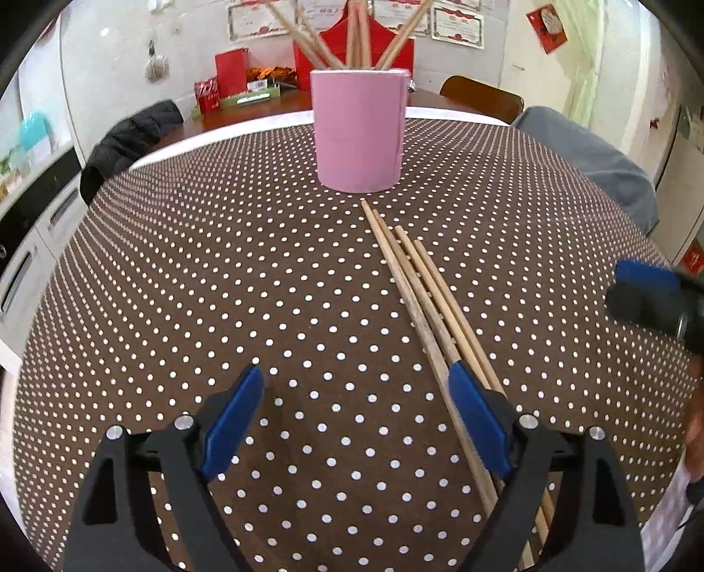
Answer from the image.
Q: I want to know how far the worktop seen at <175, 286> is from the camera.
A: 15.9 centimetres
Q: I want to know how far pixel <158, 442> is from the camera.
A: 5.5 centimetres
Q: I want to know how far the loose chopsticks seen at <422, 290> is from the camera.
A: 15.3 centimetres
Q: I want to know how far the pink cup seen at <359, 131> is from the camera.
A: 18.3 centimetres
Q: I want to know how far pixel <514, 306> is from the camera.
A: 15.0 centimetres
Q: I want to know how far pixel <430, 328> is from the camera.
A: 14.1 centimetres
